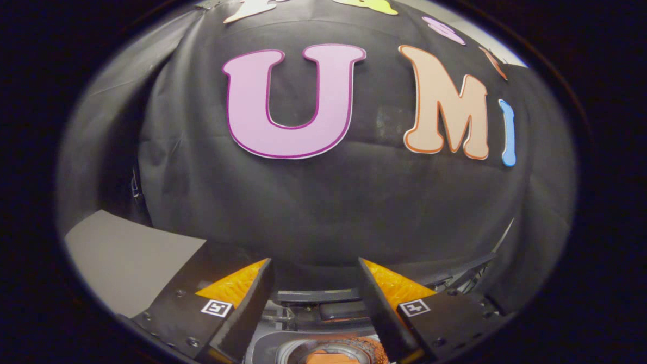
Input: Give the depth of the surface at column 202, row 222 relative to the camera. (in cm) Digits only.
Output: 40.5
Input: How far is the surface at column 462, row 188 from me, looking through this camera, in cm? Digits only.
Output: 35.8
Input: Looking at this photo, what's the depth of the surface at column 262, row 89, in cm? Digits only.
Output: 29.8
